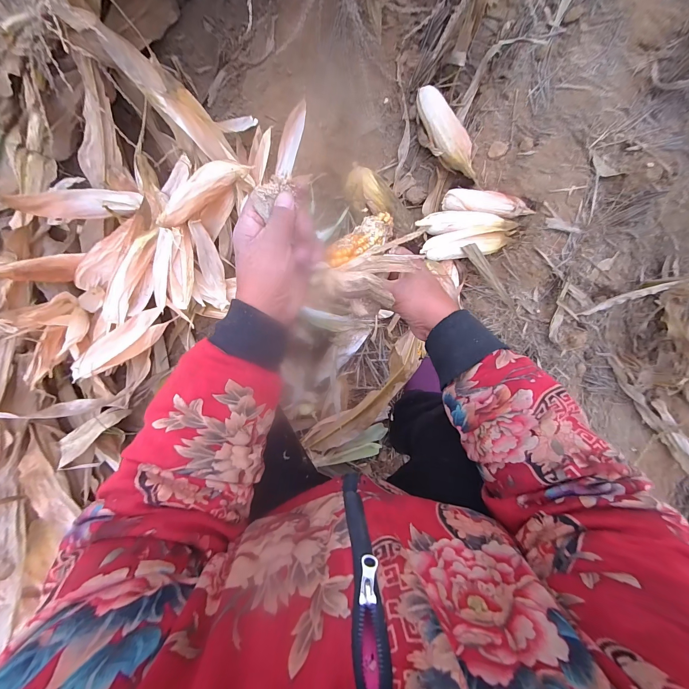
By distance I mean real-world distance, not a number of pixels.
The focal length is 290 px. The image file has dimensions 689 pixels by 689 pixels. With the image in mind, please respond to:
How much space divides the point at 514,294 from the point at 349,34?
693 millimetres

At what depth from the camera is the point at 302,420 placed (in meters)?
0.710

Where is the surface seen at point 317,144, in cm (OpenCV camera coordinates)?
(-6.6, -47.8, 69.0)

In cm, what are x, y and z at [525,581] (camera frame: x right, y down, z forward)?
(12.1, 15.8, 19.3)

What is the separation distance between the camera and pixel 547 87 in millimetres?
748

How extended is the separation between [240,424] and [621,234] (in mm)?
932

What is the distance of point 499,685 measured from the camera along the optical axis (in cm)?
15.8

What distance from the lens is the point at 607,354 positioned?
69.5cm

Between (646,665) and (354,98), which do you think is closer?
(646,665)

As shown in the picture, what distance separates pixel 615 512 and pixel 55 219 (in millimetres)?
828

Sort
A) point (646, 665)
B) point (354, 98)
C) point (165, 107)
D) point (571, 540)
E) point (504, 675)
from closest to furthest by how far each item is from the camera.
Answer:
point (646, 665) → point (504, 675) → point (571, 540) → point (165, 107) → point (354, 98)

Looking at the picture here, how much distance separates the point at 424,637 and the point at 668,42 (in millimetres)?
1330

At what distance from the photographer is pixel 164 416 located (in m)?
0.244

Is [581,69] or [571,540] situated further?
[581,69]

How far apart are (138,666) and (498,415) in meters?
0.286

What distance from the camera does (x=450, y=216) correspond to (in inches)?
27.36

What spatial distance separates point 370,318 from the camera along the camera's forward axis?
713 mm

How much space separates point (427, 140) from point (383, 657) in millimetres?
915

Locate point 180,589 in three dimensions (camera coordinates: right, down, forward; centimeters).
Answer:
(-10.0, 14.9, 17.6)

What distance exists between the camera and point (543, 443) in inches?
9.59

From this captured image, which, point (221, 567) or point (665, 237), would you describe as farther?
point (665, 237)

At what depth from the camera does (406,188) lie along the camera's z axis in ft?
2.443

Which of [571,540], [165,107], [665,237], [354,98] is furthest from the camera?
[665,237]
